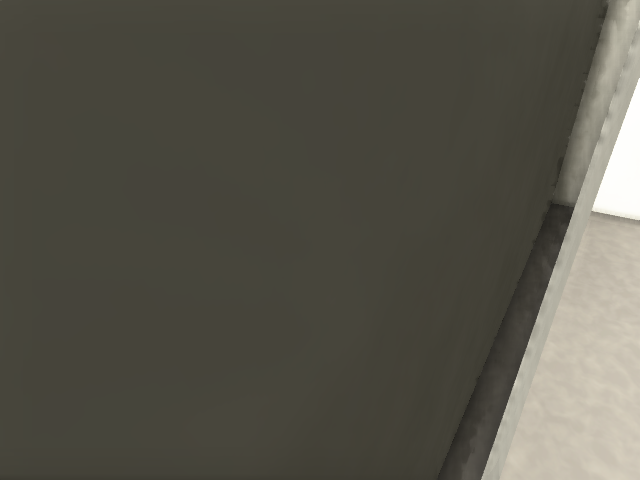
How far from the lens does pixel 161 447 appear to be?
13.9cm

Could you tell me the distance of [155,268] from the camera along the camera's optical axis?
0.115m

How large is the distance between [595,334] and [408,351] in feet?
4.112

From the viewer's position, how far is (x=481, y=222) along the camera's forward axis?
1.714 ft

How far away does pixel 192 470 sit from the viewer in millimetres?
158

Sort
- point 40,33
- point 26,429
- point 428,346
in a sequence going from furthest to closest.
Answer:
1. point 428,346
2. point 26,429
3. point 40,33

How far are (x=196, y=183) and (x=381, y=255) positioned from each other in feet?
0.545

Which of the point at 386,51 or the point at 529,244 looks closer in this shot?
the point at 386,51

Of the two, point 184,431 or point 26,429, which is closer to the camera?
point 26,429

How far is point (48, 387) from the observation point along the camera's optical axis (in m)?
0.099

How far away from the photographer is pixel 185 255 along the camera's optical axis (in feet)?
0.405

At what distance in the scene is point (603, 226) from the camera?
65.20 inches

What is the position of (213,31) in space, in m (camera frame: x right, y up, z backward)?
(-0.031, 0.061, -0.109)

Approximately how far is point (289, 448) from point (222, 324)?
125 mm

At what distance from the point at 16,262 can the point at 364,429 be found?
0.329 meters

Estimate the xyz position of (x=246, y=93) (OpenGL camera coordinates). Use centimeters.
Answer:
(-2.5, 4.9, -12.5)

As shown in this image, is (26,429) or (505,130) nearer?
(26,429)

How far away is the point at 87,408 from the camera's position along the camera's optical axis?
110 mm

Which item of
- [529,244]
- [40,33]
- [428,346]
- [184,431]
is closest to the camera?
[40,33]

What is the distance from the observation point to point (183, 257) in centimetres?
12.3

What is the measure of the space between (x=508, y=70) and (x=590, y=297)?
1342mm

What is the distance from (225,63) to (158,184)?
4.3 cm

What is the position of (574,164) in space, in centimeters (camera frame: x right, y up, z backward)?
(113.9, 33.8, -166.3)
